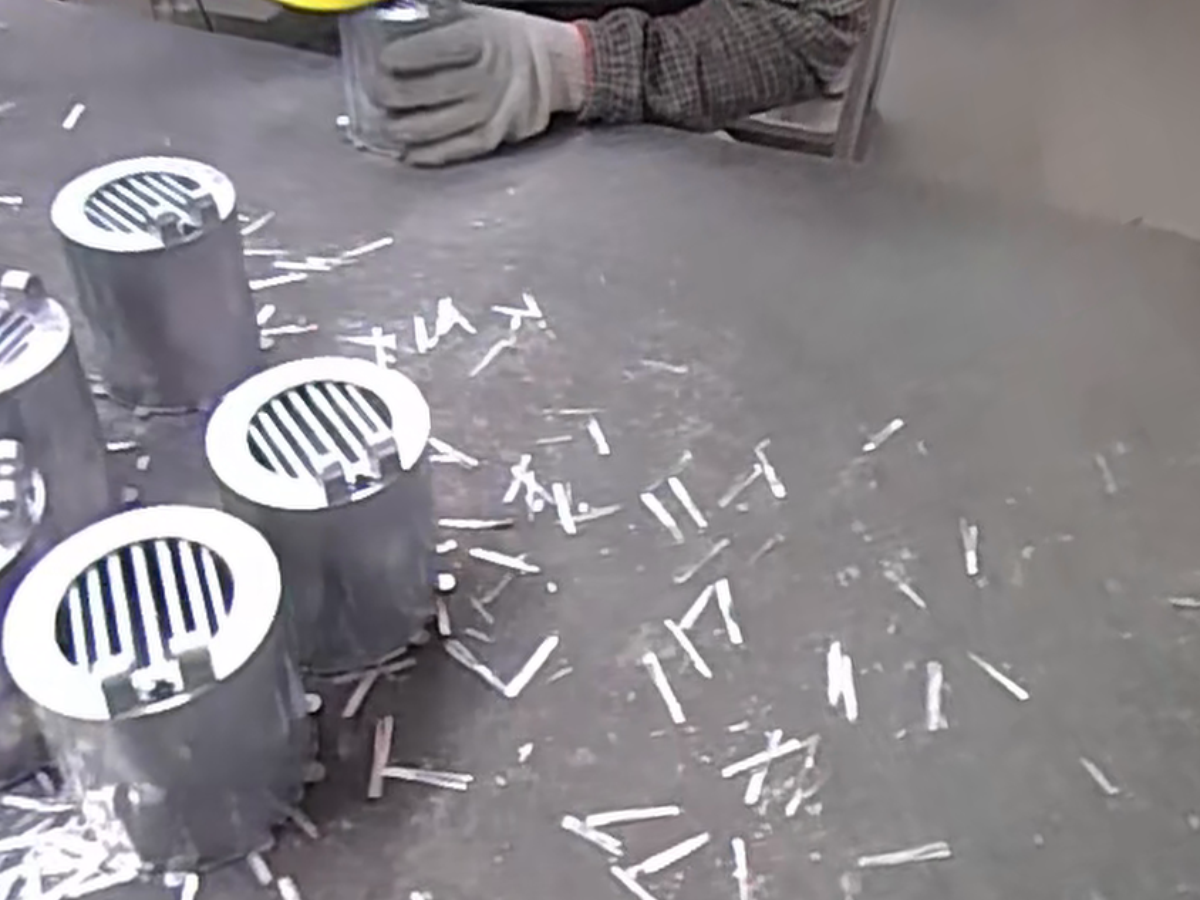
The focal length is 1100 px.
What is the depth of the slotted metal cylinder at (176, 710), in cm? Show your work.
Edges: (162, 503), (160, 871)
Physical size ≈ 13.9 cm
Size in the image = √((162 - 160)² + (871 - 503)²) = 368 px
Depth = focal length × physical size / size in the image = 1100 × 13.9 / 368 = 41.5 cm
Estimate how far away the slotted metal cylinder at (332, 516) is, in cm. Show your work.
Edges: (320, 356), (318, 676)
Physical size ≈ 14.2 cm
Size in the image = √((320 - 318)² + (676 - 356)²) = 320 px
Depth = focal length × physical size / size in the image = 1100 × 14.2 / 320 = 48.8 cm
